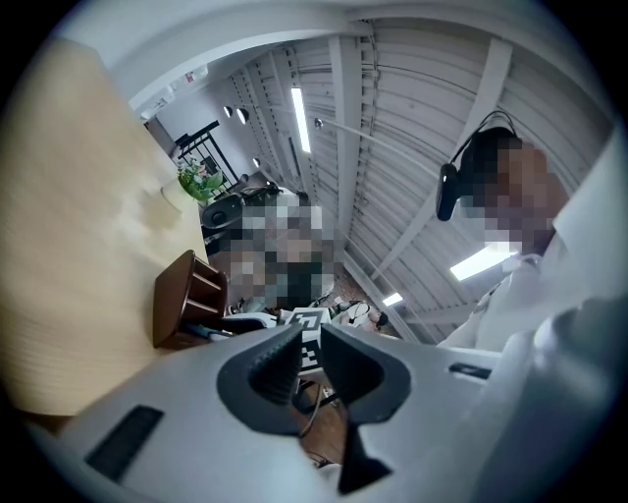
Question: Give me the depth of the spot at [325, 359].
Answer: 3.9 in.

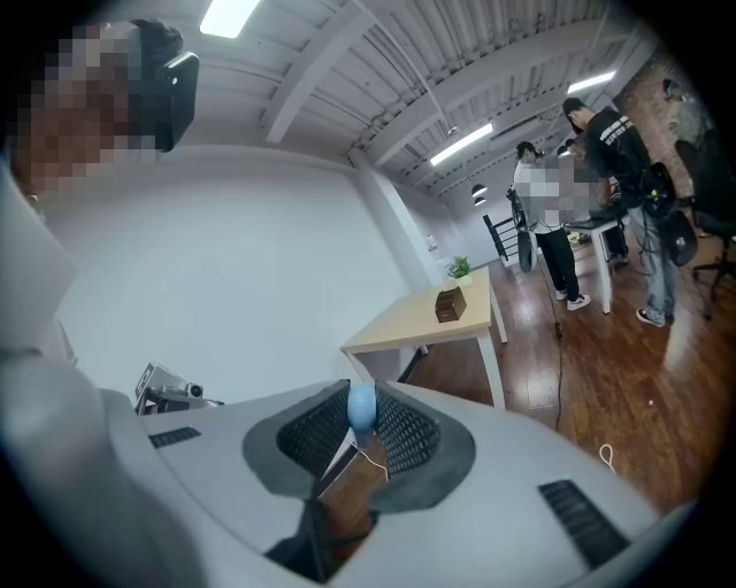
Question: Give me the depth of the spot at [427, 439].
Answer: 2.3 in.

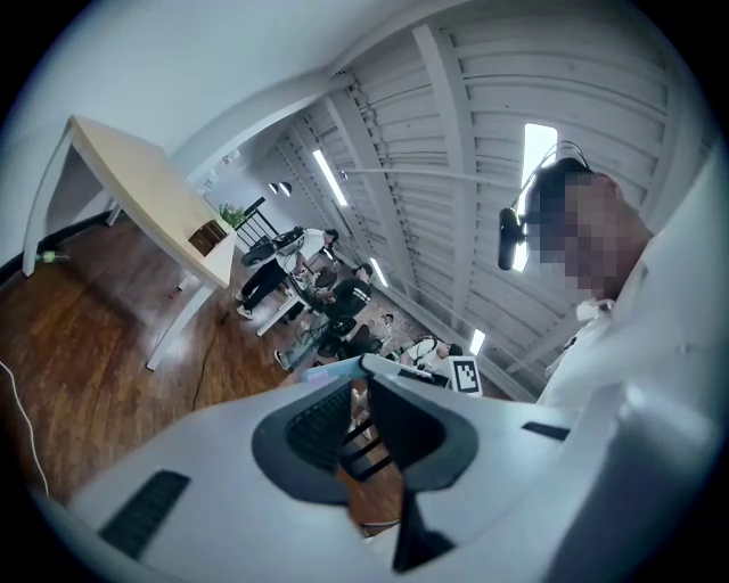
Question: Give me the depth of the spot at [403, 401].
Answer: 2.9 in.

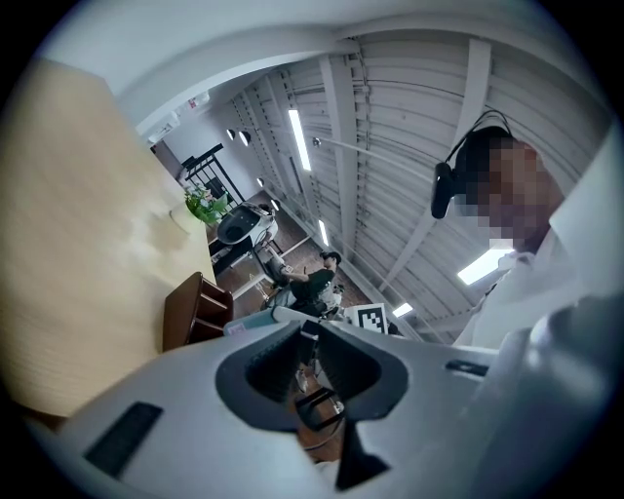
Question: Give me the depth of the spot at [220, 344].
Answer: 2.4 in.

